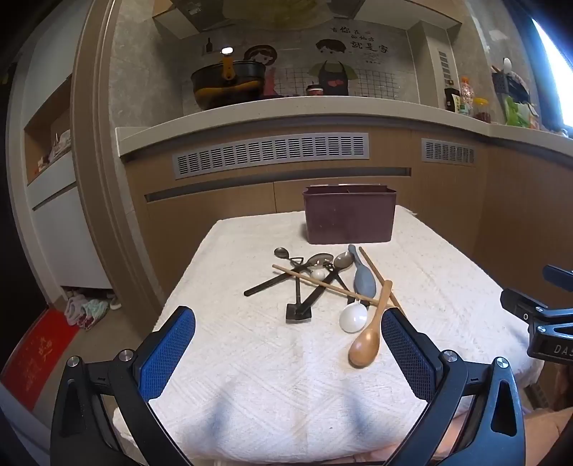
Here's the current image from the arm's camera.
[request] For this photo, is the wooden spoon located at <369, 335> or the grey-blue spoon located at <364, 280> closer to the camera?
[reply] wooden spoon
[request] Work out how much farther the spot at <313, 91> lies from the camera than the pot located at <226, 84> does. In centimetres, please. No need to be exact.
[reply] 28
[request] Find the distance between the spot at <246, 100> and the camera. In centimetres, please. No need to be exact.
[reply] 70
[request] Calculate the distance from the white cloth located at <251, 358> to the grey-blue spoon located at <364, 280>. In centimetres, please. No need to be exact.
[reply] 18
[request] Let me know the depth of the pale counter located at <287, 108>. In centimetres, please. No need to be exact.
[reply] 51
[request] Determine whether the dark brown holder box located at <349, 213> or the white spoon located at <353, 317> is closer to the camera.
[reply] white spoon
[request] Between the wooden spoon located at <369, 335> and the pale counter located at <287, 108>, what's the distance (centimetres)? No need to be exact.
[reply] 56
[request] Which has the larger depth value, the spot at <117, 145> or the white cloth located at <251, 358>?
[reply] spot at <117, 145>
